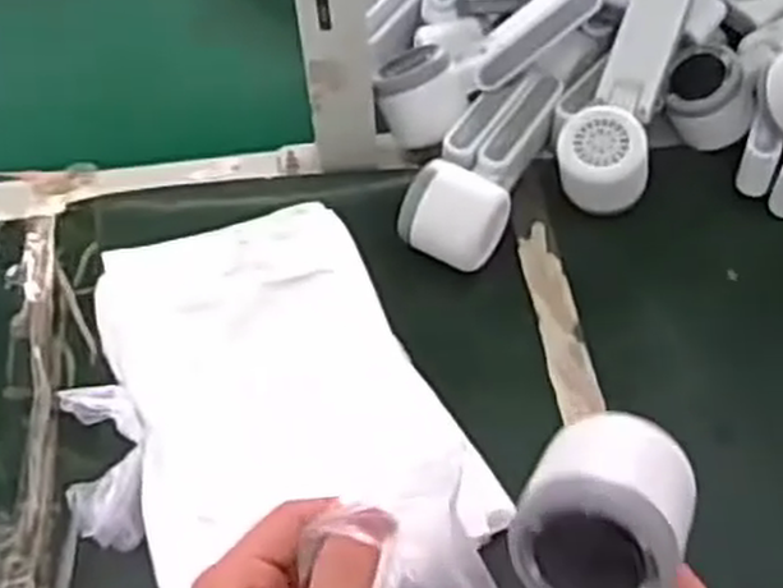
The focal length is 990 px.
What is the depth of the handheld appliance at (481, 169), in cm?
65.9
